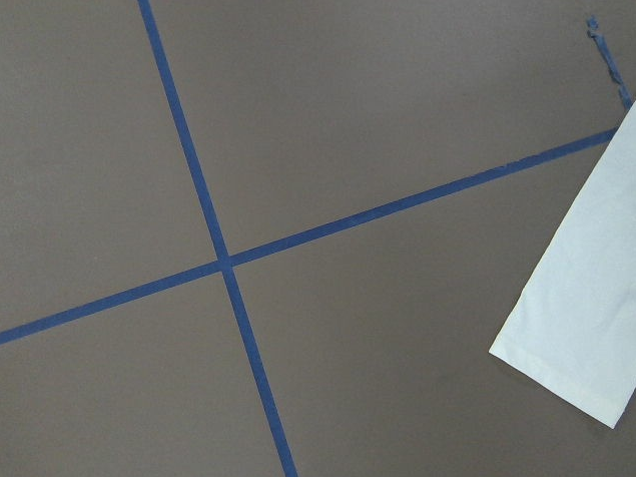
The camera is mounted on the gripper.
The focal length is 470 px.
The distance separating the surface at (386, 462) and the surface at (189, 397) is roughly 6.8 in.
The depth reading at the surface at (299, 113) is 16.9 in.
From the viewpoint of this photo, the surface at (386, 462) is 15.2 in away.
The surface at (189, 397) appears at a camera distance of 15.4 in.
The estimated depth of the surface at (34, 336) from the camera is 15.7 in.
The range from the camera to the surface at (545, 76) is 17.2 in.
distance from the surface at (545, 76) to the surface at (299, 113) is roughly 9.2 in
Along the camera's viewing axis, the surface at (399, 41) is 17.3 in out.
